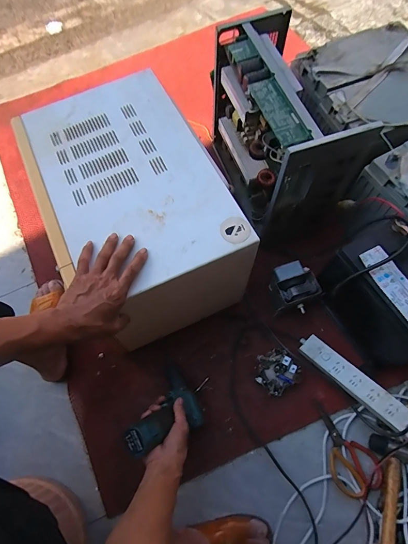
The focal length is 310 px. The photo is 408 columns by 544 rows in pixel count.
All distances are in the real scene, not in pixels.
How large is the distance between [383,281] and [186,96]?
95.9 cm

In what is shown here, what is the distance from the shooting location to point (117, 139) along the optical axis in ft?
2.155

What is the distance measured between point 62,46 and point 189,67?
1.999 ft

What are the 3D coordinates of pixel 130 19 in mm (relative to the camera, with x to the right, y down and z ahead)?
(-322, -1083, 1450)

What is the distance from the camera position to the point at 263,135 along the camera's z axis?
75.3cm

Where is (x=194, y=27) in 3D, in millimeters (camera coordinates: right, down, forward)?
(-43, -966, 1346)

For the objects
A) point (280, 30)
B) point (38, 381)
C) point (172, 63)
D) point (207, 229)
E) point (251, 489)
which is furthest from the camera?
point (172, 63)

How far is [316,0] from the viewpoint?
1357 mm

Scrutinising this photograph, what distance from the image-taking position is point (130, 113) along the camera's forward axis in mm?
685

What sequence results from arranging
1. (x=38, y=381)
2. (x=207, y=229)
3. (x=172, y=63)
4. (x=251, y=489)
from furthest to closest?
(x=172, y=63) > (x=38, y=381) > (x=251, y=489) > (x=207, y=229)

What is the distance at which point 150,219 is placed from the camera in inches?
22.45

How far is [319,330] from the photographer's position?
30.74 inches

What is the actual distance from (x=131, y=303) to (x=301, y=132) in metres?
0.453

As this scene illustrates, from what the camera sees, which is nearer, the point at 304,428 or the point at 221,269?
the point at 221,269

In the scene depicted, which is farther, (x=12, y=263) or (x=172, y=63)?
(x=172, y=63)

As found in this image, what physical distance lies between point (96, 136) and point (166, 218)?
254mm

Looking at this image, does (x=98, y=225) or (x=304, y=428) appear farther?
(x=304, y=428)

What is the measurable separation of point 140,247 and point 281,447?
533mm

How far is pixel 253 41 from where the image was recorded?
0.749 metres

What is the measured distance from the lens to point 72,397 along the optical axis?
2.320 ft

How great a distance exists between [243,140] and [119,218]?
43.3cm

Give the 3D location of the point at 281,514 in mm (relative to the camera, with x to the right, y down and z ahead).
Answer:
(160, 505, 618)

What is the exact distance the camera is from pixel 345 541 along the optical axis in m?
0.603
